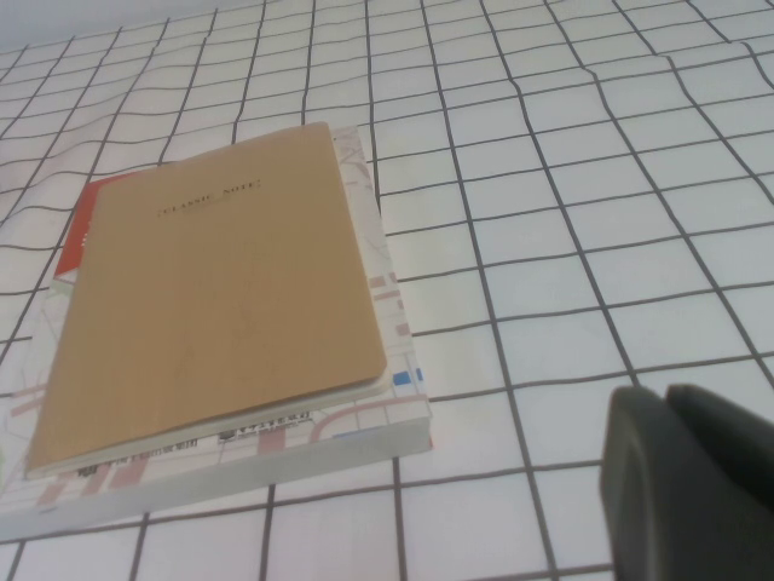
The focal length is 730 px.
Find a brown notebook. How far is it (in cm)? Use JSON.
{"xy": [221, 305], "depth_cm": 32.6}
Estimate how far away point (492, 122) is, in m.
0.45
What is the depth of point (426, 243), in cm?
37.3
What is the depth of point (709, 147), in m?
0.39
